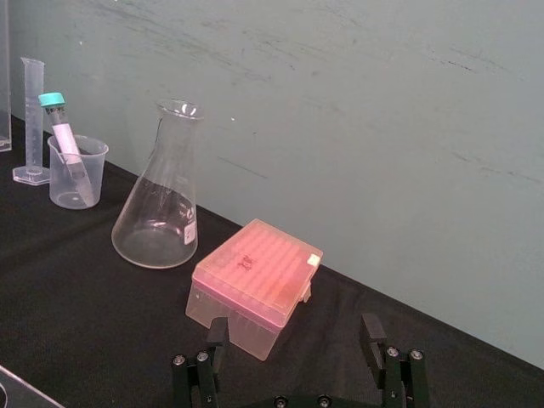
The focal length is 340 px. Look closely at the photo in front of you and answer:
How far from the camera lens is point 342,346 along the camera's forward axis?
31.5 centimetres

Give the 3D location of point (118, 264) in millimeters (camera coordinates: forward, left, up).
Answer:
(313, 147, -52)

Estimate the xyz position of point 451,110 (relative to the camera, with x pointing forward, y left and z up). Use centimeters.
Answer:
(53.7, -28.5, 16.1)

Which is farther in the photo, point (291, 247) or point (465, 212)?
point (465, 212)

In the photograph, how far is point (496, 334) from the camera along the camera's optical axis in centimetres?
62.4

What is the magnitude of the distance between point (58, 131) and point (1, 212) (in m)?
0.096

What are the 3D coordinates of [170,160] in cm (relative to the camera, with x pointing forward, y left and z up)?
(29.3, 9.2, 4.3)

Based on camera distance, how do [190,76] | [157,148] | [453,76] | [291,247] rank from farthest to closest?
[190,76]
[453,76]
[291,247]
[157,148]

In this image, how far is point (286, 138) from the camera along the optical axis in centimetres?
65.0

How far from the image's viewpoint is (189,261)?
1.137 ft

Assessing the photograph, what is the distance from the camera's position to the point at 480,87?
0.514 meters

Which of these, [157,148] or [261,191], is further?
[261,191]

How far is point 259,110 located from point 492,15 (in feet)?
1.298

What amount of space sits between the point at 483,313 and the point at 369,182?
0.326 meters

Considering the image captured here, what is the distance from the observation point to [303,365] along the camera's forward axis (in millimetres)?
282

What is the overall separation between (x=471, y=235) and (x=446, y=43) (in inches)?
12.69

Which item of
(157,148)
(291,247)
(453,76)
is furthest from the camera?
(453,76)

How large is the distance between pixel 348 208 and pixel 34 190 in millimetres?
498

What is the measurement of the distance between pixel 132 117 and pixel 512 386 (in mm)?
807

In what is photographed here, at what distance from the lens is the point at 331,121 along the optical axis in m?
0.609

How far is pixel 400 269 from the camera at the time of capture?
0.654 metres

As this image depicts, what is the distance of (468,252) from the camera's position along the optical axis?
0.598 metres

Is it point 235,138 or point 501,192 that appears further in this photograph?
point 235,138
